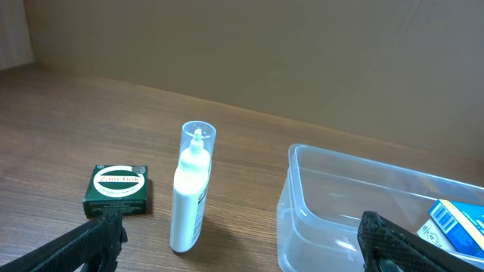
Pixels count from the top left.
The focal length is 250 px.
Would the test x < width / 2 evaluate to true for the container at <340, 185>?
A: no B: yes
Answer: A
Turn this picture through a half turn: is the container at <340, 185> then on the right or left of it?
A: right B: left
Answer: B
